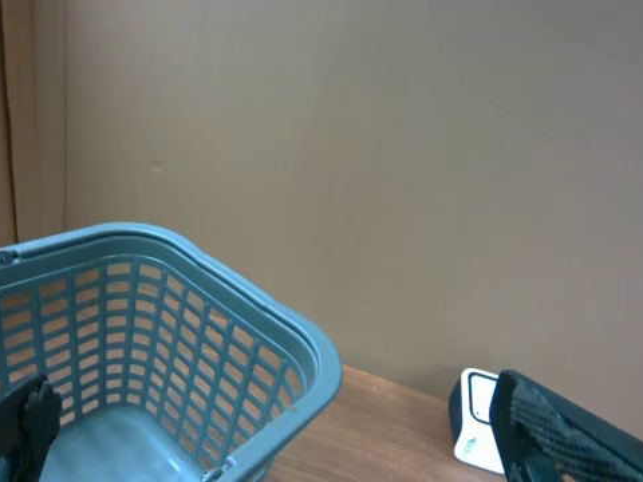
Tell me how far the end effector's fingertips are from the basket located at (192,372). (Unit: cm) Reply in plain English.
The fingertips are 40.8 centimeters from the basket.

